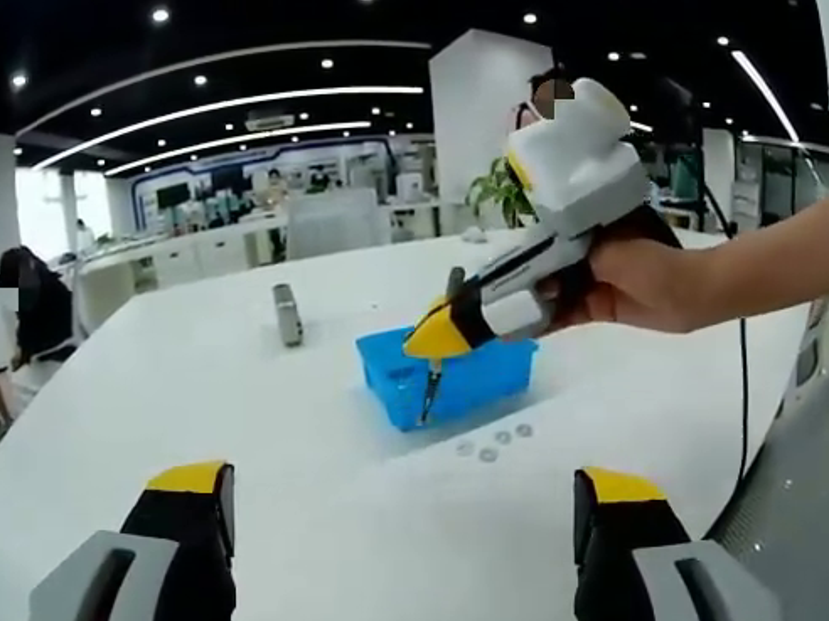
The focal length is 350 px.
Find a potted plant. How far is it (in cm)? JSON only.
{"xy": [497, 189], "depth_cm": 77.3}
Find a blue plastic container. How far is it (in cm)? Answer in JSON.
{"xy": [491, 374], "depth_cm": 33.7}
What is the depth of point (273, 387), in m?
0.408
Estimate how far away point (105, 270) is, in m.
2.324
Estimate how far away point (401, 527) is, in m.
0.216
